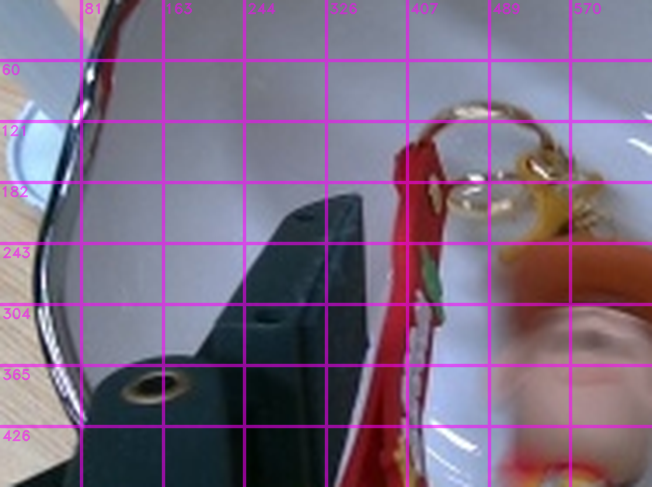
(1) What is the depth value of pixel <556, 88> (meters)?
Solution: 0.15 meters
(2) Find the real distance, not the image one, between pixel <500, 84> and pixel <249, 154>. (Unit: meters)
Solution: 0.05 meters
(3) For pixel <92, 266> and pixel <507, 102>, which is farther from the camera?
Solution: pixel <507, 102>
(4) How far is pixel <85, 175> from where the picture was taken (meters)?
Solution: 0.12 meters
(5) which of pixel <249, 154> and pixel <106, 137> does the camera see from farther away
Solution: pixel <249, 154>
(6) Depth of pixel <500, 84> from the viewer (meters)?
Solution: 0.16 meters
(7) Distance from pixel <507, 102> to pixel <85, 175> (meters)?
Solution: 0.09 meters
